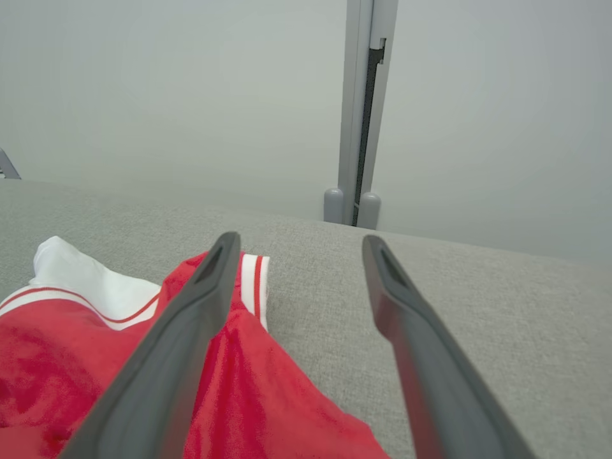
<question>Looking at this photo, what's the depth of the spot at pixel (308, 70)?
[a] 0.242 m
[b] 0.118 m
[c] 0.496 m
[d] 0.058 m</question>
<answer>c</answer>
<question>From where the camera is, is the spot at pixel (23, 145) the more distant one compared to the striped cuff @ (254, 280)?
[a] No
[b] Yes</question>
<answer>b</answer>
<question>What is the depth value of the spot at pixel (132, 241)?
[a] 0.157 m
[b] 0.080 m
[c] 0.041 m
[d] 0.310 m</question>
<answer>d</answer>
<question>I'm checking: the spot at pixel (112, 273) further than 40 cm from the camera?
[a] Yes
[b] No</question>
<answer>b</answer>
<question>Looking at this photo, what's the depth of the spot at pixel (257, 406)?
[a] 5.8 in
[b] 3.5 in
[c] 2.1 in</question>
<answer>a</answer>
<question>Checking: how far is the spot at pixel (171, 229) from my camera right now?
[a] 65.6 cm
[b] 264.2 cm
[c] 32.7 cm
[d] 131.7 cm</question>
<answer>c</answer>
